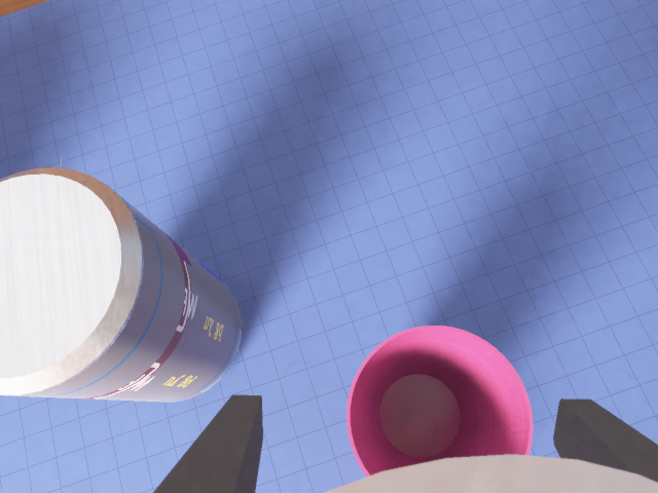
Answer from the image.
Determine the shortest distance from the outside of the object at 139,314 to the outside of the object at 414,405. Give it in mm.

61mm

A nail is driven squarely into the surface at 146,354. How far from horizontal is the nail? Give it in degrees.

0°

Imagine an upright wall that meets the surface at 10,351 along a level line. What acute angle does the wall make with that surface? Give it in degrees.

90°

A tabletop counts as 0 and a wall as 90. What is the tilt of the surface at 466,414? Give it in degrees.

82°

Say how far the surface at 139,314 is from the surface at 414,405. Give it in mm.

135mm

